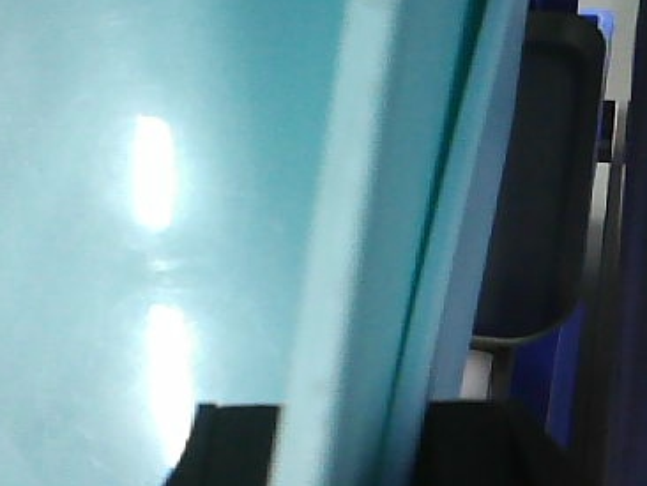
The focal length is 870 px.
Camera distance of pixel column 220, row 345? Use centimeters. roughly 18.0 centimeters
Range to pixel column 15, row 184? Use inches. roughly 7.7 inches
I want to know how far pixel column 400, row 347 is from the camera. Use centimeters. roughly 10.1 centimeters
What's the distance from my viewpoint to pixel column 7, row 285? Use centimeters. roughly 19.4 centimeters
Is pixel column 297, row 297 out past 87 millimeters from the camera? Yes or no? yes
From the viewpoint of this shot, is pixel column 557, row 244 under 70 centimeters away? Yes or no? yes
